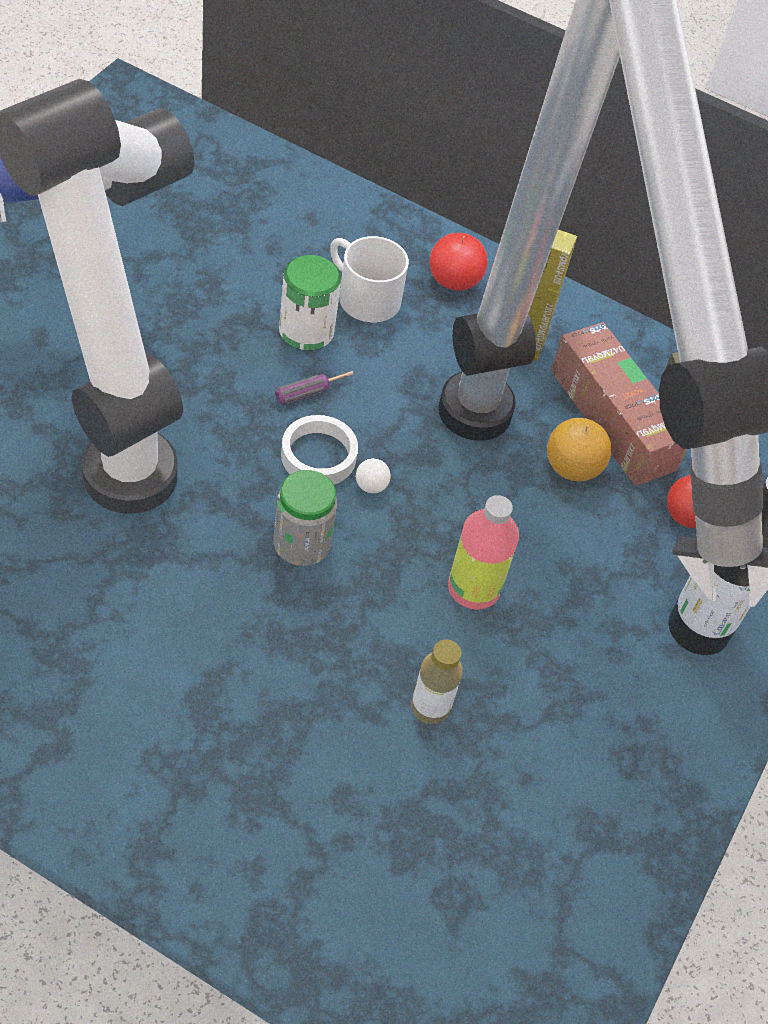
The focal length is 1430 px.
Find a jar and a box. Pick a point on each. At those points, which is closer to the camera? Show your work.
Jar: at (305, 517), depth ≈ 161.6 cm
Box: at (617, 401), depth ≈ 181.4 cm
Compare the depths: 161.6 < 181.4
Closer to the camera: jar
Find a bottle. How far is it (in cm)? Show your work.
Position in the image: (437, 683)
Edges: (419, 676), (457, 687)
Span in the image = sqrt((457 - 419)^2 + (687 - 676)^2) = 40 px
Physical span ≈ 4.3 cm
Depth = focal length * physical span / span in the image = 1430 * 4.3 / 40 = 153.7 cm
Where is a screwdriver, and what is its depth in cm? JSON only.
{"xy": [305, 388], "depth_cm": 183.4}
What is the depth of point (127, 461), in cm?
166.4
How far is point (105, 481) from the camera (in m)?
1.693
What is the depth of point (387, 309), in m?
1.931
